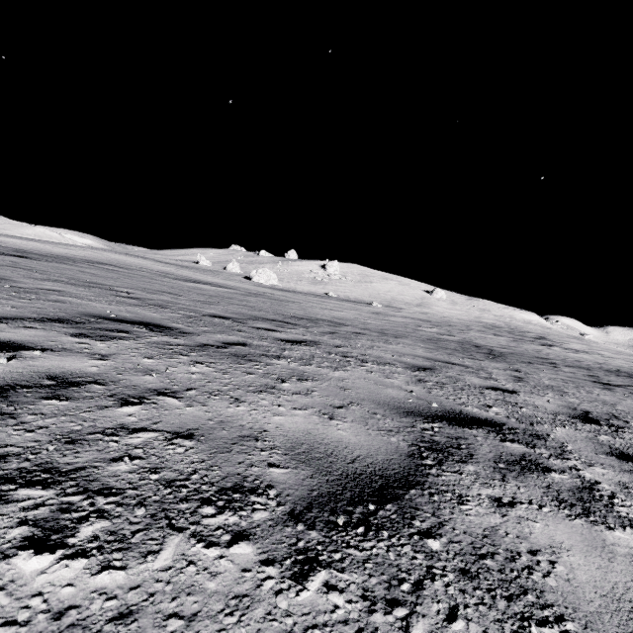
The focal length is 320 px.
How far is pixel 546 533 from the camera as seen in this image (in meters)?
1.42

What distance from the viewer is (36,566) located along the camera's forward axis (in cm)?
84

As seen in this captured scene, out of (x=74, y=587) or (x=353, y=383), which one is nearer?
(x=74, y=587)

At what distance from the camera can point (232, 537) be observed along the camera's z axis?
106 cm

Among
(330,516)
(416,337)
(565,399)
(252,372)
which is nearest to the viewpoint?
(330,516)

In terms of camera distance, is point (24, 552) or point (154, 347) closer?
point (24, 552)

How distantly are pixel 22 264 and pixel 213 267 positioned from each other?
49.0 metres

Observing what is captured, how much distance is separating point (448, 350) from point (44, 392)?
31.9 feet

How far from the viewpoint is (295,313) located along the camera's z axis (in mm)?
12539

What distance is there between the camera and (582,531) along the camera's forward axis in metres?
1.49

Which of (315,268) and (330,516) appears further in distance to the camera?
(315,268)

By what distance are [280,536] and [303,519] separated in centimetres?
13

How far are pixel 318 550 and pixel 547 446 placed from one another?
8.01 feet

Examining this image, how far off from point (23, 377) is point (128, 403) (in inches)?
28.1

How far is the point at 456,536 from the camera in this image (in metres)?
1.29

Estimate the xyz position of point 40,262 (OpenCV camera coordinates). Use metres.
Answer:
(-9.97, -1.94, 11.41)

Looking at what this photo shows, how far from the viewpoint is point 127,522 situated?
1.04m

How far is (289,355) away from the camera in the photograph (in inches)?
165

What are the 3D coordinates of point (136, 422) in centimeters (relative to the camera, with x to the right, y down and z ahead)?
(-96, 57, 170)

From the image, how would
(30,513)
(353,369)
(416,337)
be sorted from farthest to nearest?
(416,337)
(353,369)
(30,513)

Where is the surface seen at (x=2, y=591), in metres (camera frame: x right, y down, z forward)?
(-0.76, 0.67, 0.77)

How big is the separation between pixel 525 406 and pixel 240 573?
4.12m

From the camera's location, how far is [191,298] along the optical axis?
958 cm
